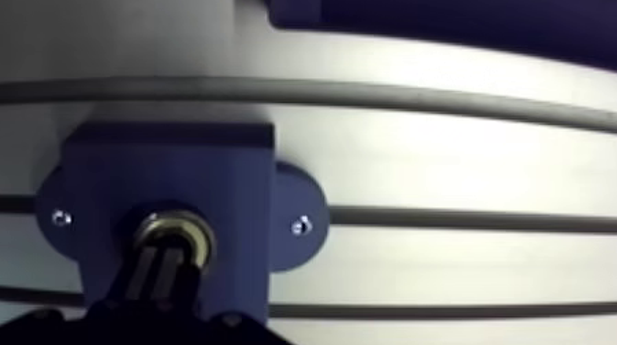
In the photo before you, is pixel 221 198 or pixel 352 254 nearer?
pixel 221 198

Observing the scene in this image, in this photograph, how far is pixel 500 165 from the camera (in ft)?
0.683

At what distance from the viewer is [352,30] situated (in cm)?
15.3

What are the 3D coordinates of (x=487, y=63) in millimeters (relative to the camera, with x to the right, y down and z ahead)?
(69, -42, 191)

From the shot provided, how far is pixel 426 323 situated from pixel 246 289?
0.096 meters

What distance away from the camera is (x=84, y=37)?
17.7 cm

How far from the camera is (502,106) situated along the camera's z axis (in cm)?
20.3

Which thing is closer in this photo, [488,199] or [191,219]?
[191,219]

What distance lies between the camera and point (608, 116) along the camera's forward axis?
0.681 ft

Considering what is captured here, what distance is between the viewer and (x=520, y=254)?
22.7cm

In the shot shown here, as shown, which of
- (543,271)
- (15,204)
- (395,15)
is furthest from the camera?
(543,271)

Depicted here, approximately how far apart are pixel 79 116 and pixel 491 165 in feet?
0.542

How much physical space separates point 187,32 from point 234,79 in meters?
0.025

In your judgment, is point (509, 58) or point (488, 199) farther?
point (488, 199)

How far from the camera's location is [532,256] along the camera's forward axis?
22.7cm

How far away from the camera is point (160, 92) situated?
19.3 cm

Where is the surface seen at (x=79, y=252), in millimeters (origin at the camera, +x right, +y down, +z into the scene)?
(-87, 29, 185)

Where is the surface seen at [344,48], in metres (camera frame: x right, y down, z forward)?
(0.013, -0.045, 0.187)

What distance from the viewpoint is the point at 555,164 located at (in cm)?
20.9

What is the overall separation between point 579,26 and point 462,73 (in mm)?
52

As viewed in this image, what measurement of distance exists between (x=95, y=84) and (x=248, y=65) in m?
0.060

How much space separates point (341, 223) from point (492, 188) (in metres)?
0.066

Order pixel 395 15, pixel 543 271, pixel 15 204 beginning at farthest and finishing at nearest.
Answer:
1. pixel 543 271
2. pixel 15 204
3. pixel 395 15
